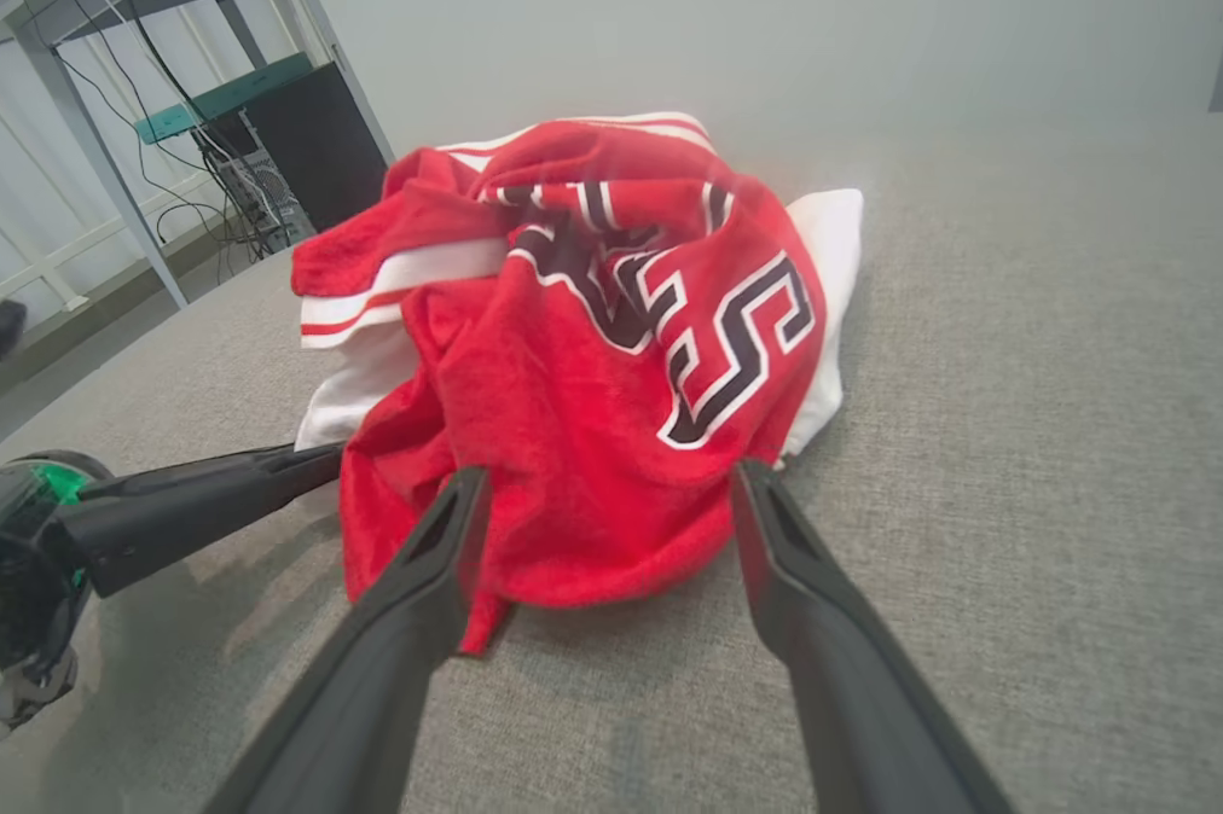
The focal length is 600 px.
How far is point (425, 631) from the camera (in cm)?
7.7
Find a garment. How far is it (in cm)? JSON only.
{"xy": [579, 298], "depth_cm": 14.7}
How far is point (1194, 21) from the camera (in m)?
0.462
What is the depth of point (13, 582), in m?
0.146
